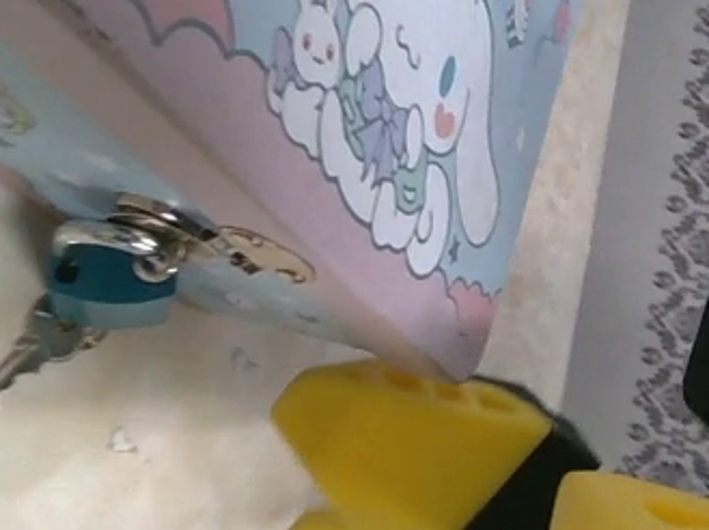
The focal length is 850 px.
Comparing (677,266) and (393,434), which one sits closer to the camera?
(393,434)

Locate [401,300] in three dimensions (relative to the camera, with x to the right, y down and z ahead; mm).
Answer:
(8, 6, 158)

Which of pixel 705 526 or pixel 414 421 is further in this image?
pixel 414 421

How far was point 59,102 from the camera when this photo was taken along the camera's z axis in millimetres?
102

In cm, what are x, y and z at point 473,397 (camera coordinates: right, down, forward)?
(2.8, 3.1, 21.1)

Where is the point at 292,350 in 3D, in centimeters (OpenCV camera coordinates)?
(-2.1, 2.7, 27.8)

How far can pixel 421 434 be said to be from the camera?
0.204m

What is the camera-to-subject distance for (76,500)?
0.649 ft

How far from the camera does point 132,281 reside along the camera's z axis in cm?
15.2

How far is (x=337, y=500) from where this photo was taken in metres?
0.206

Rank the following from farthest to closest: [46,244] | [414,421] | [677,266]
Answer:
[677,266] > [414,421] > [46,244]

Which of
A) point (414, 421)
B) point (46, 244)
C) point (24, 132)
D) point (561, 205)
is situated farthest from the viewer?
point (561, 205)

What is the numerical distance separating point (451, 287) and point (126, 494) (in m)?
0.100

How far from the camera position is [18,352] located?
6.82 inches

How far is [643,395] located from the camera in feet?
2.290

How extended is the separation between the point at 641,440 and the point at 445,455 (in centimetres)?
53.6

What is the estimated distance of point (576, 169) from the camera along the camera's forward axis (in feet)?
1.886

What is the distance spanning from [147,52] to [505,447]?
147 mm

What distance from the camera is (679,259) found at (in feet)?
2.277

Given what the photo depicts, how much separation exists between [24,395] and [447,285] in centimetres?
9.2

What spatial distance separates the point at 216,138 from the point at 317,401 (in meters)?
0.111

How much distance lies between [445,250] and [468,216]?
0.012m

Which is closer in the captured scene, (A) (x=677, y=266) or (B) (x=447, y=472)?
(B) (x=447, y=472)
